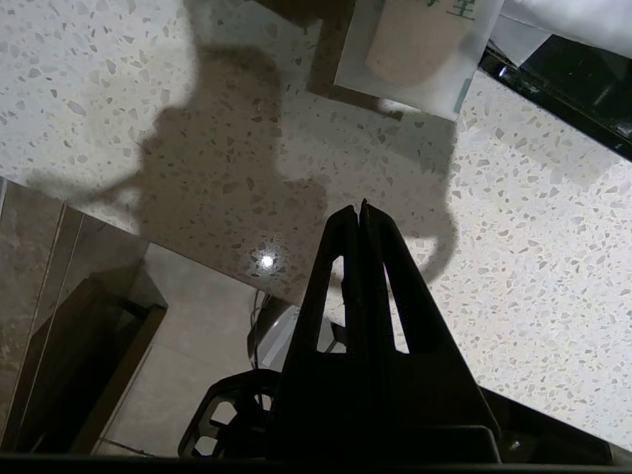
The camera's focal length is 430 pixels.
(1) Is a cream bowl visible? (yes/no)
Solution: no
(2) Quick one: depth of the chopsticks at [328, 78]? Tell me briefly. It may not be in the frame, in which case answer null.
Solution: null
